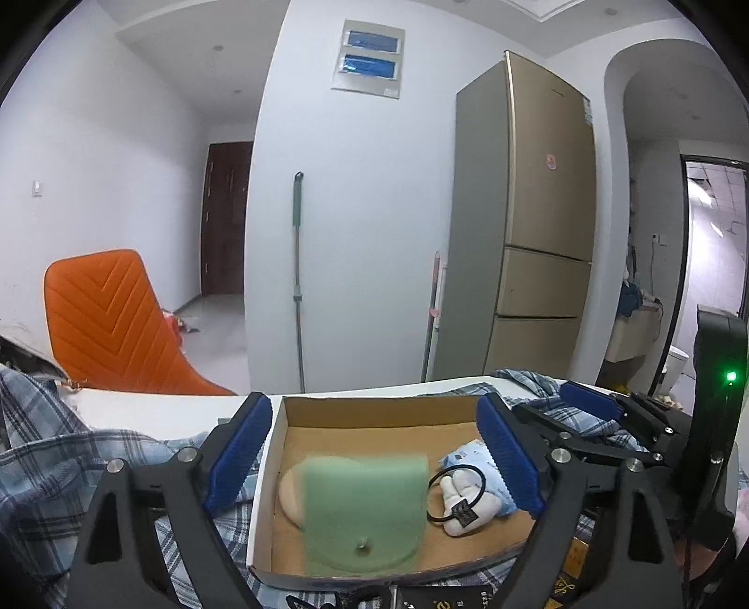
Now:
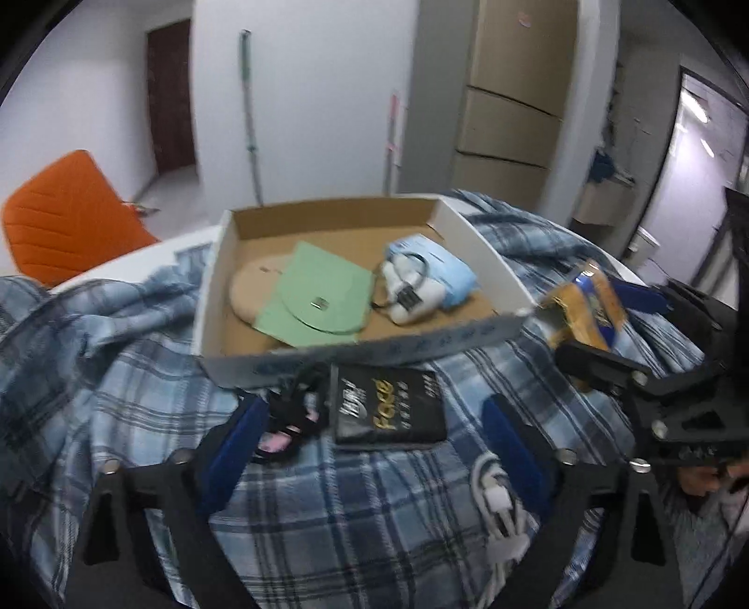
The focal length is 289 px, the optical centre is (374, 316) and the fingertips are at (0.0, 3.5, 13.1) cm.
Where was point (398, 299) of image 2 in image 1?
[454, 514]
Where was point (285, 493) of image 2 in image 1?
out of view
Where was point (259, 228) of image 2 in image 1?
[308, 419]
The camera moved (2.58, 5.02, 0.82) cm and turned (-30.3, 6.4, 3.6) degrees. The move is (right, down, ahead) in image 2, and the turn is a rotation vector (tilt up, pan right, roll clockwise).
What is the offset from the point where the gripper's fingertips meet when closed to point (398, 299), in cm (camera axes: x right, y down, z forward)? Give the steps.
Same point in image 1: (454, 514)
Lens distortion: too large to triangulate
Depth by eye ≈ 21.7 cm
Right of the camera = (x - centre x) * depth / focal length = (398 - 374) * 21.7 / 289 = 1.8 cm
Down from the camera = (y - centre y) * depth / focal length = (299 - 316) * 21.7 / 289 = -1.3 cm
Offset = (right, down, depth) - fingertips = (1.8, -1.3, 21.7) - (0.0, 3.5, 13.1) = (1.8, -4.8, 8.6) cm
Is that point where the fingertips would close? no
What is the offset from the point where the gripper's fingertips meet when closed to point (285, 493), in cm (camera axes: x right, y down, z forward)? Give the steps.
Same point in image 1: out of view, so can't triangulate
Depth by eye ≈ 13.2 cm
Right of the camera ≈ -4.9 cm
Down from the camera ≈ 9.8 cm
Offset = (right, down, depth) - fingertips = (-4.9, 9.8, 13.2) - (0.0, 3.5, 13.1) = (-4.9, 6.3, 0.1) cm
Is that point where the fingertips would close? no
